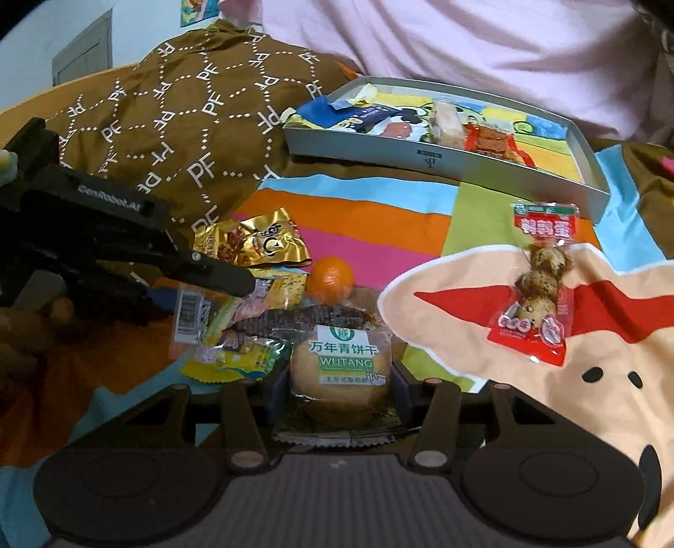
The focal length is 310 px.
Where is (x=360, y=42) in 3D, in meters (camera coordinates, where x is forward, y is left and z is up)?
(0.401, -0.035, 0.421)

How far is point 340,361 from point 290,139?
0.283 metres

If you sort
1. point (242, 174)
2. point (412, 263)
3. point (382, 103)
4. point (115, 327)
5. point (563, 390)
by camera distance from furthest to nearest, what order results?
point (382, 103), point (242, 174), point (412, 263), point (115, 327), point (563, 390)

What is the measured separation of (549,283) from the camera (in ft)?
0.622

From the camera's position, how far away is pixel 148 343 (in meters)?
0.172

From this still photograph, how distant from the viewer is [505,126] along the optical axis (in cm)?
32.2

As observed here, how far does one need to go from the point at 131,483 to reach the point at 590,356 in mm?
223

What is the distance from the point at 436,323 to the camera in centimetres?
20.2

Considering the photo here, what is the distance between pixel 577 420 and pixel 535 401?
0.085 meters

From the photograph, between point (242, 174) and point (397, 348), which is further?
point (242, 174)

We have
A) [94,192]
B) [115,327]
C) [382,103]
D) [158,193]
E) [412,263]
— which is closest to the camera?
[94,192]

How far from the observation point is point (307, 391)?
0.369ft

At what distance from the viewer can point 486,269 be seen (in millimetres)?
220

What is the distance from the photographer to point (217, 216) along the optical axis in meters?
0.275

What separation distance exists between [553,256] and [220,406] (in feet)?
0.787

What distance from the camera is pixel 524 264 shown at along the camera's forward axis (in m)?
0.216

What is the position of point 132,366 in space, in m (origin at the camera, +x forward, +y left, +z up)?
(0.157, 0.128, -0.045)

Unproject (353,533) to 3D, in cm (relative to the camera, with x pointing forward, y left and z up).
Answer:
(3.7, -0.2, -3.7)

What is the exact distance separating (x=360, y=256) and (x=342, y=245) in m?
0.018

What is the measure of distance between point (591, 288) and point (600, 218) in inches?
3.43

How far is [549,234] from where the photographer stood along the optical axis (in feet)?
0.720

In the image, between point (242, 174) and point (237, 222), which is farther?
point (242, 174)

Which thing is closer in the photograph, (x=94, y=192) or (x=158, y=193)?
(x=94, y=192)
